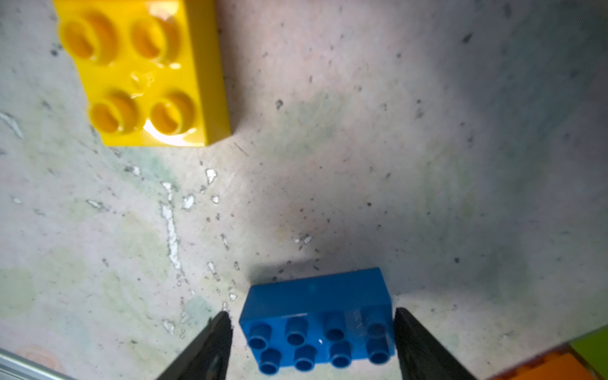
Input: L/R offset to the blue studded plastic brick from the tips, in cm?
Output: Right 0.2 cm.
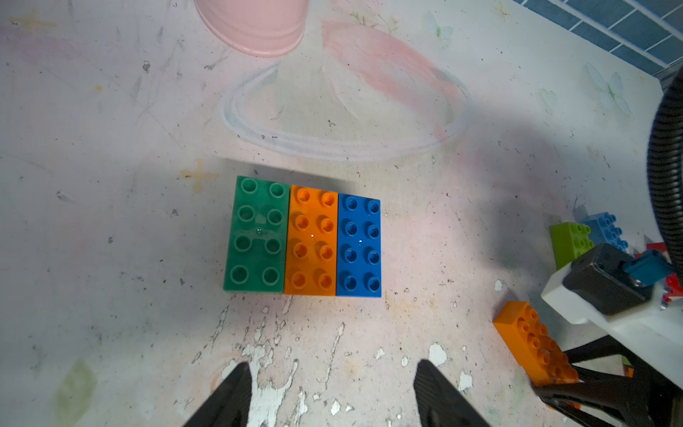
Input: L/R offset to the blue brick at column 359, row 248 from the tips, in cm?
Output: Right 1.7 cm.
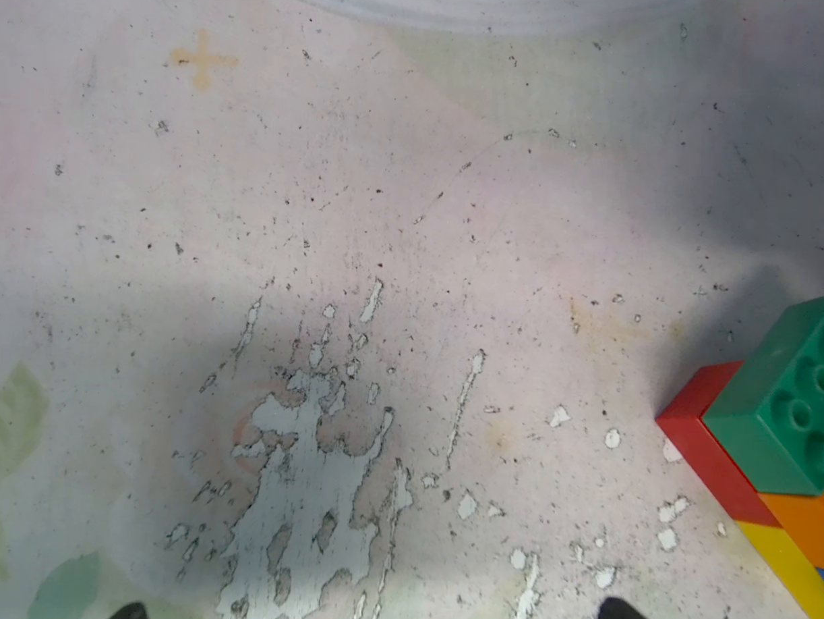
Input: L/R offset to the green brick at column 793, row 409 from the tips, in cm?
Output: Right 13.1 cm.
